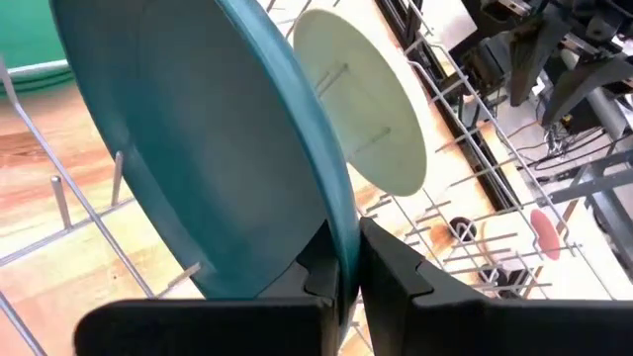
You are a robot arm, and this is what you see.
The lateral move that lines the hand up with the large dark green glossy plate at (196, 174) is 7.4 cm left.
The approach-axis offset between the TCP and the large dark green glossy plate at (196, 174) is 5.9 cm.
